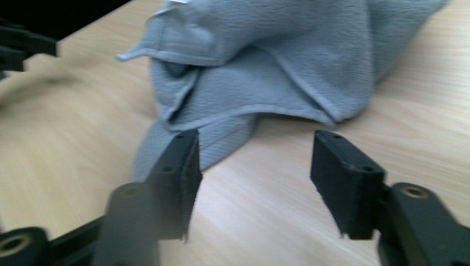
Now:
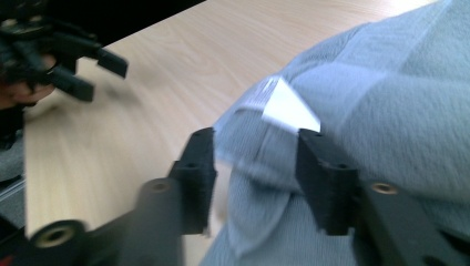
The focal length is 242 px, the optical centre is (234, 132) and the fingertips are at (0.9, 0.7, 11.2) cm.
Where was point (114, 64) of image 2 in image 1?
[43, 45]
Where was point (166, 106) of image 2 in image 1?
[109, 77]
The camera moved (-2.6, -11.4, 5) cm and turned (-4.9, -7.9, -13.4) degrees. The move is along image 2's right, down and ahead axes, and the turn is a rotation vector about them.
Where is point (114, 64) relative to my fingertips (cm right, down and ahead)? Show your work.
Same point in image 1: (43, 45)
Lens distortion: small
Corrected for the turn = (43, 45) rotated by (4.9, 7.9, 13.4) degrees = (111, -7)
Shift in y = -7 − 64 = -71 px
Pixels from centre = -7 − 132 = -139 px
Depth = (focal length × move down − pixels from centre × move ahead) / shift = (242 × (-11.4) − (-139) × 5) / (-71) = (-2758.8 − (-695)) / (-71) = -2063.8 / (-71) = 29.1 cm
Right of the camera = (x − centre x) × depth / focal length = (114 − 234) × 29.1 / 242 = -14.4 cm
Down from the camera = (y − centre y) × depth / focal length = (64 − 132) × 29.1 / 242 = -8.2 cm
From the fingertips = (right, down, depth) − fingertips = (-14.4, -8.2, 29.1) − (0.9, 0.7, 11.2) = (-15.3, -8.9, 17.9) cm
Between the fingers? no
